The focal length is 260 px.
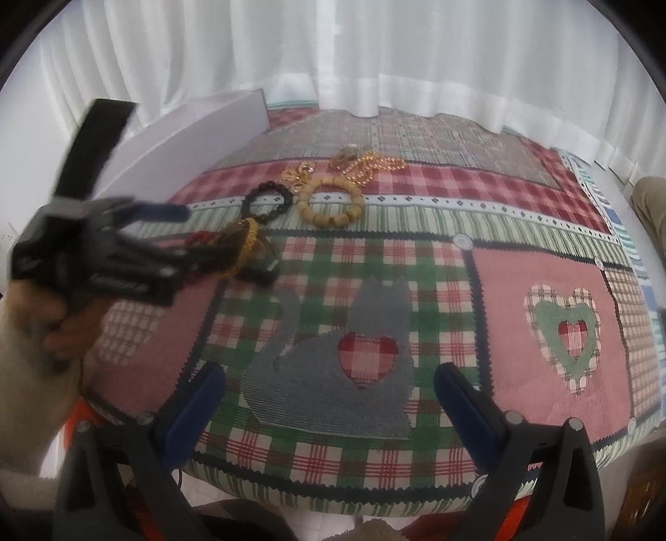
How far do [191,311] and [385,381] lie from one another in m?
0.195

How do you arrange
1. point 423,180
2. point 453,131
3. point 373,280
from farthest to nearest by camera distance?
point 453,131
point 423,180
point 373,280

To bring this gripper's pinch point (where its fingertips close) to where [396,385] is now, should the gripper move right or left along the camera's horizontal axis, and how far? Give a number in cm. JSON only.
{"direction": "right", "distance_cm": 5.0}

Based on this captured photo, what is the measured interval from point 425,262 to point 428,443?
163 mm

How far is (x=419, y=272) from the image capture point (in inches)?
9.10

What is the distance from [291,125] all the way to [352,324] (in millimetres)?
460

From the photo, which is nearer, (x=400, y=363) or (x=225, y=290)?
(x=400, y=363)

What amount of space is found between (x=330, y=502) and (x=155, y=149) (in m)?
0.486

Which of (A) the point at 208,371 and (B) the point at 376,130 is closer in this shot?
(A) the point at 208,371

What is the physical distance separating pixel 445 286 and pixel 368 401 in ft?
0.407

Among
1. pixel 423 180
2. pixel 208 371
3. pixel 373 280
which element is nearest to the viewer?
pixel 208 371

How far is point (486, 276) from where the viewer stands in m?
0.219

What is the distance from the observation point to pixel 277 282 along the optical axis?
0.794ft

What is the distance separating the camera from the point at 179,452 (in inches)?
2.40

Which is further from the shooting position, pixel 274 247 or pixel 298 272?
pixel 274 247

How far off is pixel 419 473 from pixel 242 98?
58.8 centimetres

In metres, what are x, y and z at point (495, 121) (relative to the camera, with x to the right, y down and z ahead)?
(0.359, -0.357, 0.378)

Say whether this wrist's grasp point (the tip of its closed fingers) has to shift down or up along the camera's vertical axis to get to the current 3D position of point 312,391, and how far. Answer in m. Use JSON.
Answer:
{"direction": "down", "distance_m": 0.042}

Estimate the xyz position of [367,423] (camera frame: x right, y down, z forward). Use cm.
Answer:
(2.8, 9.7, 16.4)

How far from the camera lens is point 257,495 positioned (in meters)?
0.141

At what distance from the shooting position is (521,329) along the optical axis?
185 mm

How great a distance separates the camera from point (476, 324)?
195mm

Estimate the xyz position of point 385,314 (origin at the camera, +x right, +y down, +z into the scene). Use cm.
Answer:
(4.8, 2.3, 21.3)

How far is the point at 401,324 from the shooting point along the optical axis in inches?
8.10

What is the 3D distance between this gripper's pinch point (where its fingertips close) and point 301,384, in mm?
71

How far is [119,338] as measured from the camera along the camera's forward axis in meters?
0.221

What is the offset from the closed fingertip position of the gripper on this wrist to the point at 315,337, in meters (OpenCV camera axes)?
(-0.012, 0.005, 0.078)
